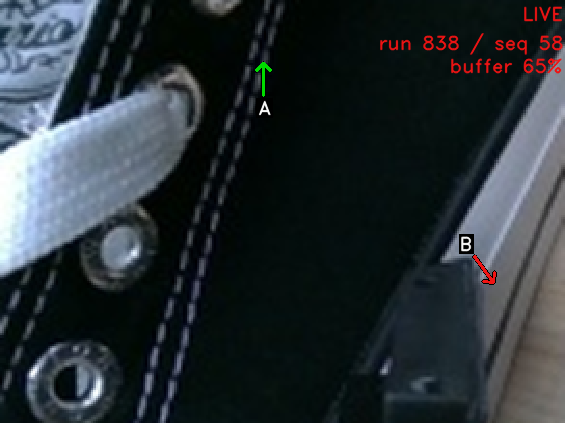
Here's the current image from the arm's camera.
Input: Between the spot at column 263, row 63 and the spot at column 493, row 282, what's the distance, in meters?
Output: 0.045 m
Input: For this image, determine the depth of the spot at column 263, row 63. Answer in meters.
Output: 0.119 m
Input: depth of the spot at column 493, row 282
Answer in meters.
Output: 0.119 m
